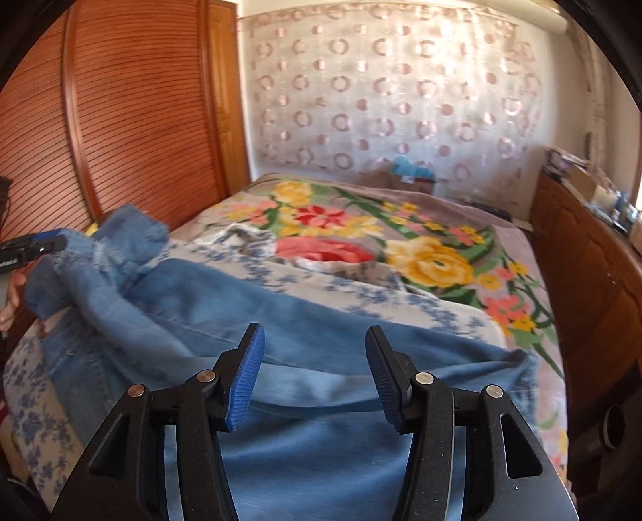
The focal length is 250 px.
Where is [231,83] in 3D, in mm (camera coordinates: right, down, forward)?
(-693, -1524, 1569)

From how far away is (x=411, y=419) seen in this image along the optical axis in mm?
61

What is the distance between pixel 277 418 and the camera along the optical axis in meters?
0.14

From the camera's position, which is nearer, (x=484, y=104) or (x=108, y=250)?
(x=108, y=250)

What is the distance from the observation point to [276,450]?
0.405 ft

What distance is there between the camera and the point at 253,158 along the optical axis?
2099 millimetres

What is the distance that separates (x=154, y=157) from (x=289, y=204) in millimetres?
646

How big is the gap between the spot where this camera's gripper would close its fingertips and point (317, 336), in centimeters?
9.0

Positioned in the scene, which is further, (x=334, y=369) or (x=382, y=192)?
(x=382, y=192)

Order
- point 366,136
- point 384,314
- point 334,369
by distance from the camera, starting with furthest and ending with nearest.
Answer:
point 366,136 > point 384,314 > point 334,369

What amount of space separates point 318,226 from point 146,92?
0.93 meters

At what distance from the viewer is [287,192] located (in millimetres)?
1160

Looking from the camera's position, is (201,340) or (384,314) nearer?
(201,340)

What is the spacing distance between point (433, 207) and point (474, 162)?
0.83 metres

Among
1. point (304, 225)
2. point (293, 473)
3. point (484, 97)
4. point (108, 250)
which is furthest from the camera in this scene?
point (484, 97)

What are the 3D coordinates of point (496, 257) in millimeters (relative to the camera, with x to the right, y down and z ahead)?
(682, -31, 742)

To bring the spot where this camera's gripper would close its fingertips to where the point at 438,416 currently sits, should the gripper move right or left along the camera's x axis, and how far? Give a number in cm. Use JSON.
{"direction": "right", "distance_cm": 3.5}

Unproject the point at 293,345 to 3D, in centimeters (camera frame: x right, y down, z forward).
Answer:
(-1.8, 6.9, 20.5)

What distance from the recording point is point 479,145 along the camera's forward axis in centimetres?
128.3

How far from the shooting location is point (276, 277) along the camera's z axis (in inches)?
11.90

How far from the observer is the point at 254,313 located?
0.22 meters

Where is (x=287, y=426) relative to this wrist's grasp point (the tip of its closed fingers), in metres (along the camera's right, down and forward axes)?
(-0.018, 0.070, 0.009)

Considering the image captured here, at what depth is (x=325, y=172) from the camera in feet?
6.33

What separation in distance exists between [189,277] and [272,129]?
2015mm

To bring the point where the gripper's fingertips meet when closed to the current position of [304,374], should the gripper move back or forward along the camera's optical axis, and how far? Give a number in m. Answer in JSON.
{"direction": "forward", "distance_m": 0.038}

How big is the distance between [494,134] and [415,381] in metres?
1.89

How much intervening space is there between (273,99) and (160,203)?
1.39 m
